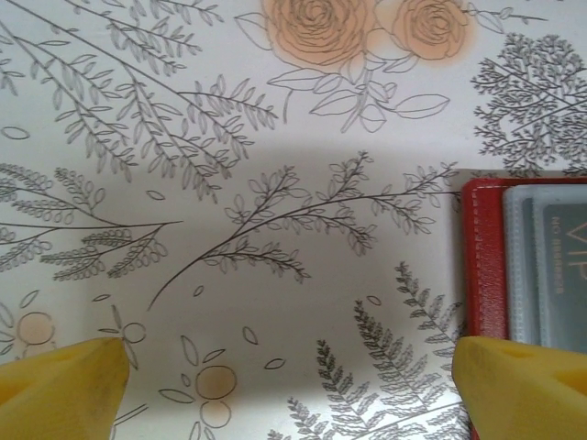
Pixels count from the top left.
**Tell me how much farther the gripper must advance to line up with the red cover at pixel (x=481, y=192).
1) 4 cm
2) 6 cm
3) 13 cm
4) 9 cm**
1) 4 cm

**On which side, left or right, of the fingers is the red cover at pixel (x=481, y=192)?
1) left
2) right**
2) right

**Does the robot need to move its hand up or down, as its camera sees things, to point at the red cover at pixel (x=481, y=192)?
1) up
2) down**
1) up

